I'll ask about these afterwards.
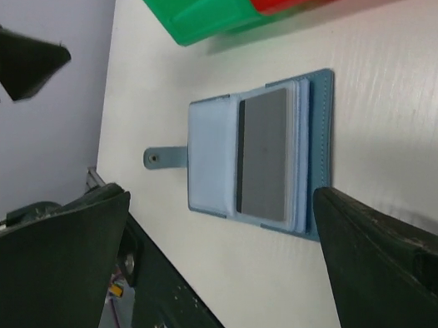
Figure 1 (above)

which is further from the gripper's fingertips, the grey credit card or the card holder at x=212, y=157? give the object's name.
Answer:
card holder
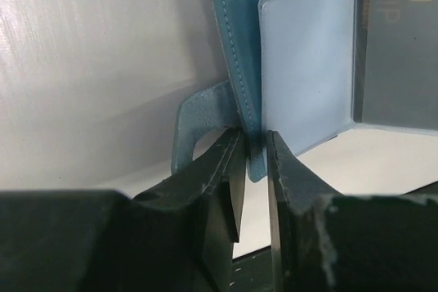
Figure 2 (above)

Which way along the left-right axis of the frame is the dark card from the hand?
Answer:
right
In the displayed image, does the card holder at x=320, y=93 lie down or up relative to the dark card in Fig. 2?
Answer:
down
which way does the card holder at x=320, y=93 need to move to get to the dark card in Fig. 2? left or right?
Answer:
right
